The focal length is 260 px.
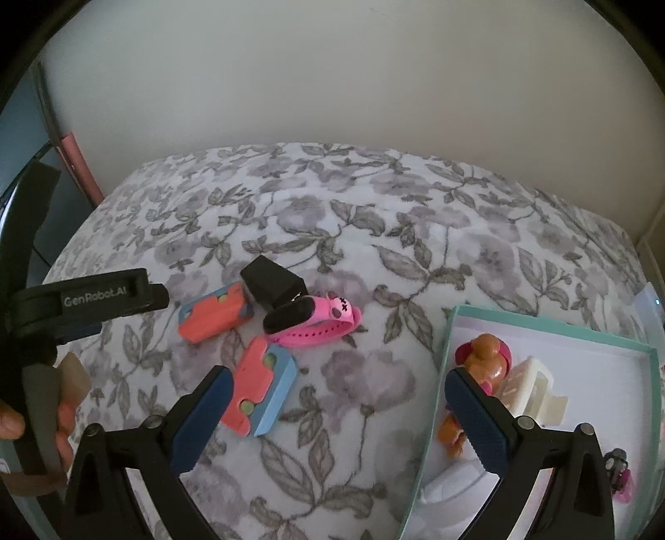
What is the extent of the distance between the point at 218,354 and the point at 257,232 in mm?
140

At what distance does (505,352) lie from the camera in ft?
0.44

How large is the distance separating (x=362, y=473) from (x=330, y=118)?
0.48 m

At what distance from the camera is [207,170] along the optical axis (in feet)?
1.31

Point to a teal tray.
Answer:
[450,353]

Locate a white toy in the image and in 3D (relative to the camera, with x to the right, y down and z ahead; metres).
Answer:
(536, 393), at (0.133, 0.067, 0.123)

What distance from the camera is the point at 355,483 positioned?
0.13 metres

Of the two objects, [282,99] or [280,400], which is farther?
[282,99]

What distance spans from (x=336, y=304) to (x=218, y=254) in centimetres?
17.3

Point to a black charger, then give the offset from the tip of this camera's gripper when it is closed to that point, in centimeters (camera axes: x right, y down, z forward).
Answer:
(274, 285), offset (-4.6, -4.2, 5.1)

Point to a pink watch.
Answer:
(315, 322)

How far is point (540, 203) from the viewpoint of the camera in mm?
261

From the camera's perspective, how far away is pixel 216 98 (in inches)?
15.31

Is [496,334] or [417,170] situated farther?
[417,170]

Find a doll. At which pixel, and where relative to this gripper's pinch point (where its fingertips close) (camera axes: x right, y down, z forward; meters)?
(482,374), offset (0.085, 0.012, 0.000)

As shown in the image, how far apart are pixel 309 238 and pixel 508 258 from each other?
0.20m

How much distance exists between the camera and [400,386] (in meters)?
0.17

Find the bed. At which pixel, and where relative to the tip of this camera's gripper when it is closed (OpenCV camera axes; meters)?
(374, 216), offset (0.036, -0.113, 0.119)

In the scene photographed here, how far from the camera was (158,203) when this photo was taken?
1.203 feet

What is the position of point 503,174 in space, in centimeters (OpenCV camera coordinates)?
(25.5, -18.1, 30.1)

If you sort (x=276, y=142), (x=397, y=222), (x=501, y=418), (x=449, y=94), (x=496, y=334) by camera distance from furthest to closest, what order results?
(x=276, y=142), (x=449, y=94), (x=397, y=222), (x=496, y=334), (x=501, y=418)

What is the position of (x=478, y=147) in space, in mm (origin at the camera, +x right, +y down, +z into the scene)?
(225, -233, 316)

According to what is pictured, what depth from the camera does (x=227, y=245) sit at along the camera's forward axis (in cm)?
26.5
